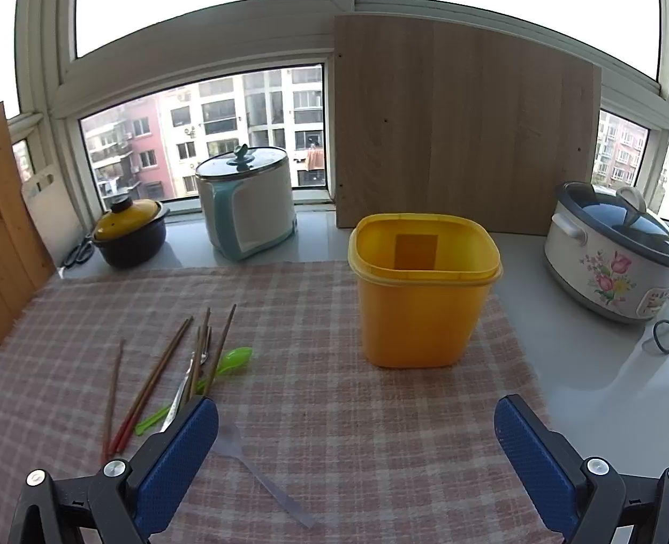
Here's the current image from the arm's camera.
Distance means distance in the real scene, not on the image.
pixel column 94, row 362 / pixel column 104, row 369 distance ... 3 cm
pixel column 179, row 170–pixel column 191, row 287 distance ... 38 cm
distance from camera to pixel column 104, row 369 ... 36 cm
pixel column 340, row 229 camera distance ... 62 cm
